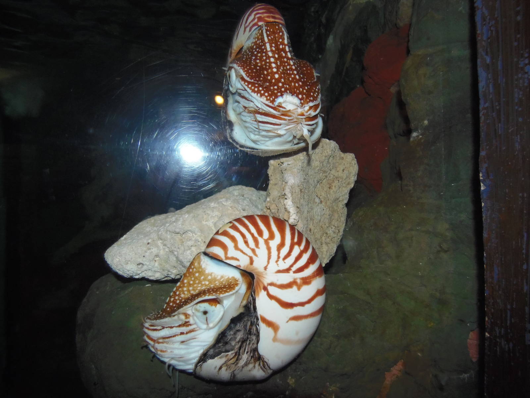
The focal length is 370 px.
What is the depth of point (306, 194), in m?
0.498
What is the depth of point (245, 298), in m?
0.372
